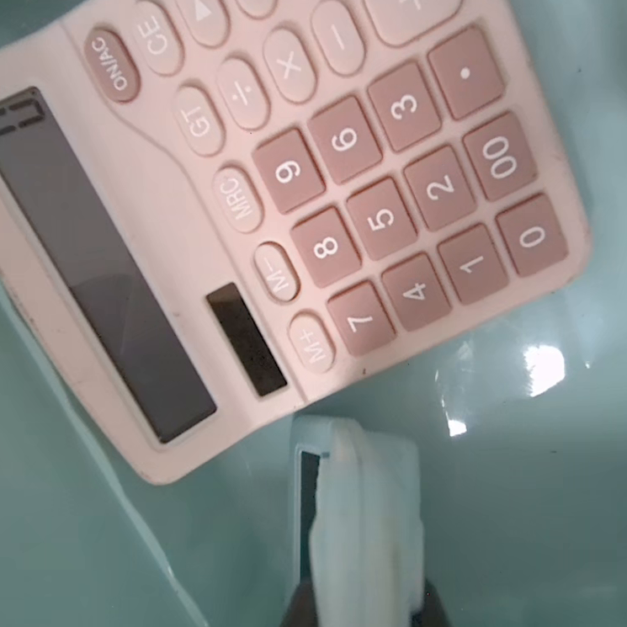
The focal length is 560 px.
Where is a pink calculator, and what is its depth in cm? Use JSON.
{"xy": [257, 156], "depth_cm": 14.4}
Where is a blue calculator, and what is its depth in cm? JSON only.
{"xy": [364, 507], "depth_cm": 7.8}
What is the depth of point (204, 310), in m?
0.155
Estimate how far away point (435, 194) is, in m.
0.141
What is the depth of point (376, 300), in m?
0.151
